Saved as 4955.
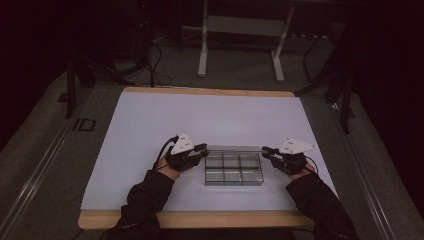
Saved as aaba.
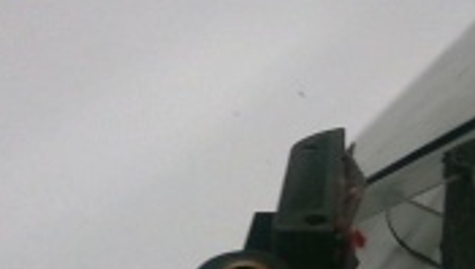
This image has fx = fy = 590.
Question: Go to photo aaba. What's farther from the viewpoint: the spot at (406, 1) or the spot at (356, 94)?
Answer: spot at (406, 1)

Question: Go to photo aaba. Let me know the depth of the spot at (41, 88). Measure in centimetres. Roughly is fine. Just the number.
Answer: 31

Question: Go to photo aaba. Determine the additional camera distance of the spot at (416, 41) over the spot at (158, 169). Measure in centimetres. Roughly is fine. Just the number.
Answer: 5

